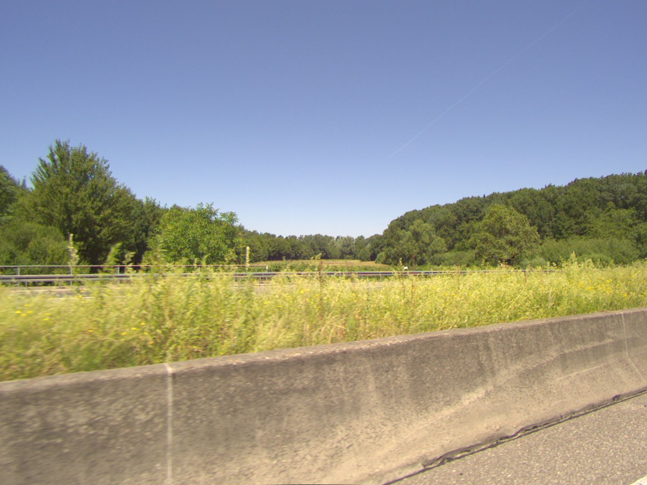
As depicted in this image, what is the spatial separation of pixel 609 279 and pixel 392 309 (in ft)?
18.6

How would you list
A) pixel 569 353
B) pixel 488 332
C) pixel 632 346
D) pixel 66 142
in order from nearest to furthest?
pixel 488 332 → pixel 569 353 → pixel 632 346 → pixel 66 142

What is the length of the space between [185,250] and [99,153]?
19224 millimetres

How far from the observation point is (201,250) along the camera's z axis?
88.4ft

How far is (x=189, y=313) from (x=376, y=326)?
1602 mm

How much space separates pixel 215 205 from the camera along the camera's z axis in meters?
28.7

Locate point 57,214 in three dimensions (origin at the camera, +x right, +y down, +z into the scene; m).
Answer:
(-21.58, -2.14, 31.85)

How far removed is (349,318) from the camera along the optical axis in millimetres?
3683

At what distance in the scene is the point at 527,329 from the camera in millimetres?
3780

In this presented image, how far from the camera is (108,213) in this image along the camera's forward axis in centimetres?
3475

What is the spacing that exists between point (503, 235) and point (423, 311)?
76809 millimetres

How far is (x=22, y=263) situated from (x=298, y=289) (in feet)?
74.5

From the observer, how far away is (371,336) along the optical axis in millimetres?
3390

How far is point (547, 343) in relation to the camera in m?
3.90

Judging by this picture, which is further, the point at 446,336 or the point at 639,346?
the point at 639,346

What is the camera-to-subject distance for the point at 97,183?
115 ft

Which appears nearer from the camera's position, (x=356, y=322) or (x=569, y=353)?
(x=356, y=322)

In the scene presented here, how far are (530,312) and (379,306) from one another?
205cm

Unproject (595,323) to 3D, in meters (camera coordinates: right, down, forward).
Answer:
(3.00, 0.86, 4.46)

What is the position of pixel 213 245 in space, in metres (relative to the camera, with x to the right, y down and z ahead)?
(-7.78, 0.20, 27.89)

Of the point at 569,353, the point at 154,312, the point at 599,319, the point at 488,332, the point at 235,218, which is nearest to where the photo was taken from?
the point at 154,312

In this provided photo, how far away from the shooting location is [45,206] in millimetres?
32781
